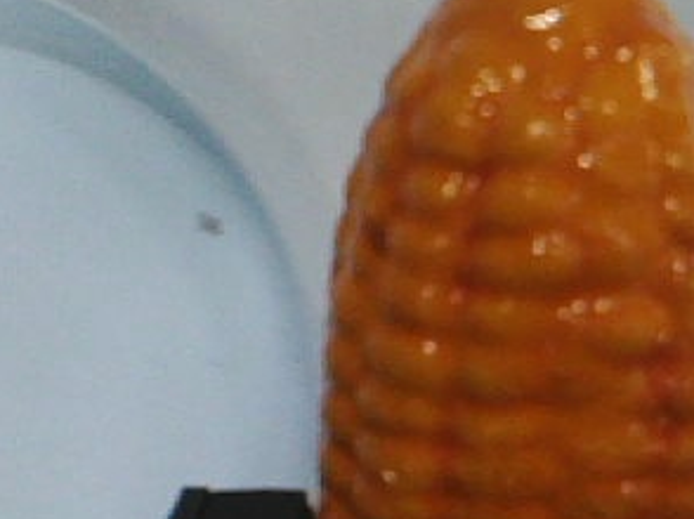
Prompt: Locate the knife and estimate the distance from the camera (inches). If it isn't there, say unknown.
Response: unknown

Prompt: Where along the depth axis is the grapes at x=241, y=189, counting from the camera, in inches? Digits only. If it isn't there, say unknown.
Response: unknown

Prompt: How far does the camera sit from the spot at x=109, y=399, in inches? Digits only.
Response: 10.6

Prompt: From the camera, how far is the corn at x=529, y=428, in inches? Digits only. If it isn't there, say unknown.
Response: 3.6

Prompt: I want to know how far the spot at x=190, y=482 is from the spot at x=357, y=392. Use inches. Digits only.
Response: 6.9

